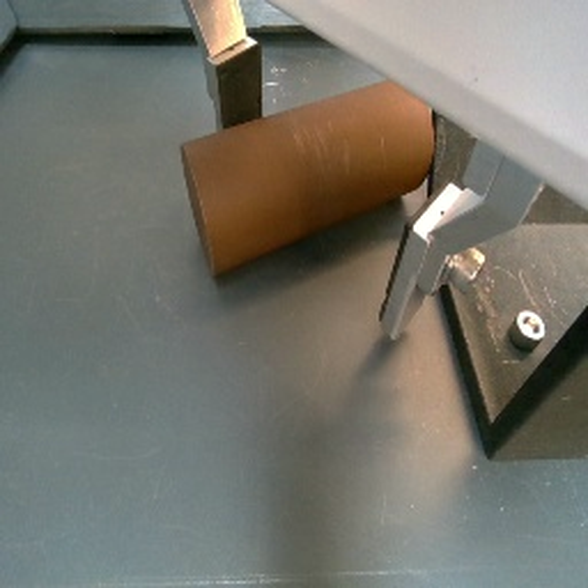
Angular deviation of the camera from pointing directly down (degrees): 39 deg
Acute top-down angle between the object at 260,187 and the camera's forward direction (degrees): 64 deg
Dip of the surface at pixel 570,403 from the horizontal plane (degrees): 89 deg
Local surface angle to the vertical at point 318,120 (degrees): 80 deg
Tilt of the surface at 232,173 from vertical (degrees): 59 deg
